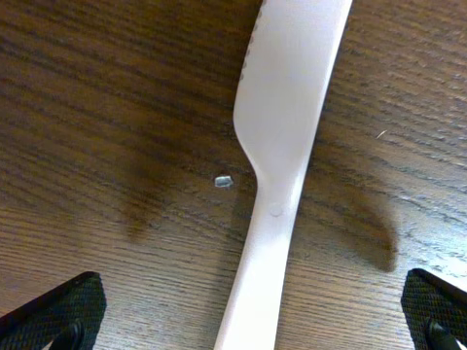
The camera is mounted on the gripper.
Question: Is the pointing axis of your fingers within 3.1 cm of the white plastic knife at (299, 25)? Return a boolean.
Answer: false

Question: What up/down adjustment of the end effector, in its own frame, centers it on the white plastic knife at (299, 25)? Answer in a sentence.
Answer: The gripper's vertical error to the white plastic knife at (299, 25), expressed in its own frame, is 7.1 cm up.

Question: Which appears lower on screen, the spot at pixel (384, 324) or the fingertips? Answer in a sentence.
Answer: The spot at pixel (384, 324) is lower in the picture.

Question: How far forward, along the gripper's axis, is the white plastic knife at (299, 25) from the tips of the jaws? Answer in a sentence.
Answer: Along where the gripper points, the separation between its tips and the white plastic knife at (299, 25) is 1.4 cm.

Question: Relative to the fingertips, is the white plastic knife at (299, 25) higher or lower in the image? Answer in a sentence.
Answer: The white plastic knife at (299, 25) is higher in the image.

